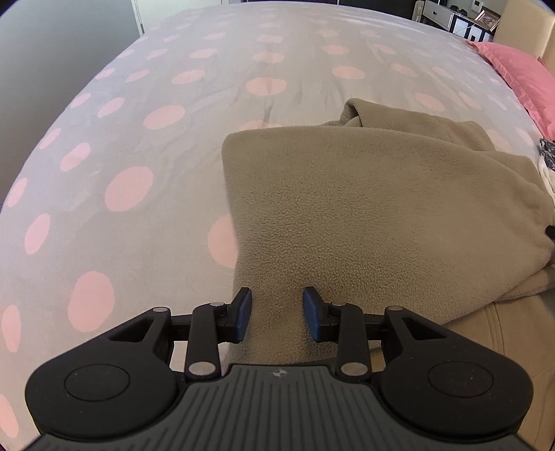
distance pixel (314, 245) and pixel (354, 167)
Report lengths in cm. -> 8.0 cm
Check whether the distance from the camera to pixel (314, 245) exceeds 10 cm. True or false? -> True
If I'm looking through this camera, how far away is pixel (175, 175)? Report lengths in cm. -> 29.9 cm
